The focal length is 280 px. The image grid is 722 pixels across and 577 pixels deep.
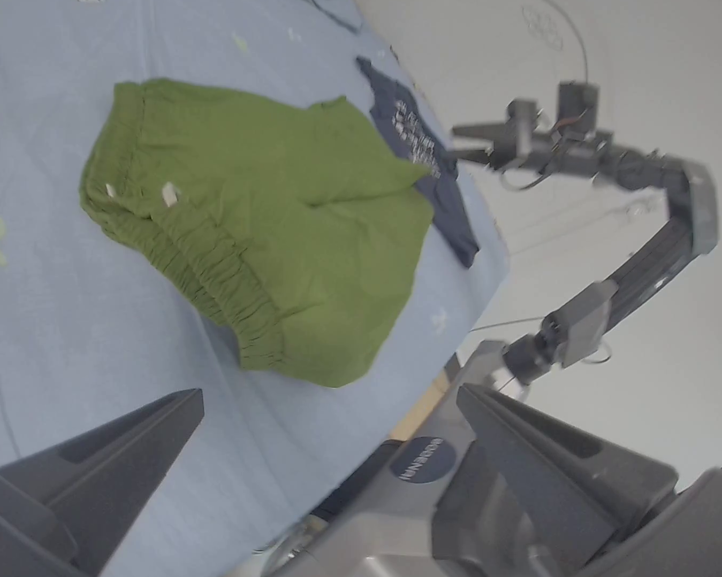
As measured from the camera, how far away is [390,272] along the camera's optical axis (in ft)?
1.174

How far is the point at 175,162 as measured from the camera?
185mm

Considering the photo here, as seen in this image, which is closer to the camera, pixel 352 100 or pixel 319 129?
pixel 319 129

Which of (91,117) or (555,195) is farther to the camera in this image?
(555,195)

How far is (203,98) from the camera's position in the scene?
8.06 inches

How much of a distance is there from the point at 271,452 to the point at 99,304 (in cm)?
16.5

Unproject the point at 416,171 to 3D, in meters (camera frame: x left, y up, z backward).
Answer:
(-0.102, 0.204, -0.461)

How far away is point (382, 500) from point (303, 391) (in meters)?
0.140

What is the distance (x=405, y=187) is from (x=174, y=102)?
0.376 m

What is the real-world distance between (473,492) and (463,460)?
1.71 inches

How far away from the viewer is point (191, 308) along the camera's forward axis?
185 mm

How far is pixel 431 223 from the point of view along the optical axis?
1.795 feet

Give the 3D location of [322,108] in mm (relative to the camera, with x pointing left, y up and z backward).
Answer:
(57, 286, -383)

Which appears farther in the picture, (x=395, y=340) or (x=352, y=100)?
(x=352, y=100)

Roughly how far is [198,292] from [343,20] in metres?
0.994

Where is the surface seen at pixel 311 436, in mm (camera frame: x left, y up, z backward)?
(40, -129, -225)

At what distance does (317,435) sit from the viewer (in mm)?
229

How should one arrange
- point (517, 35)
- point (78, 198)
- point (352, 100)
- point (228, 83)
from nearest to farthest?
point (78, 198), point (228, 83), point (352, 100), point (517, 35)

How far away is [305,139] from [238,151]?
9.1cm

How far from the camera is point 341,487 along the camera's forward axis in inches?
10.65

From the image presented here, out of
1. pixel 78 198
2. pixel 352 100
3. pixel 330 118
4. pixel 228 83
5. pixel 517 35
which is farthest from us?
pixel 517 35

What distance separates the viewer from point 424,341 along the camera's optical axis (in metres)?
0.395

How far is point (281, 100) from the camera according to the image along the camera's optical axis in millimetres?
330
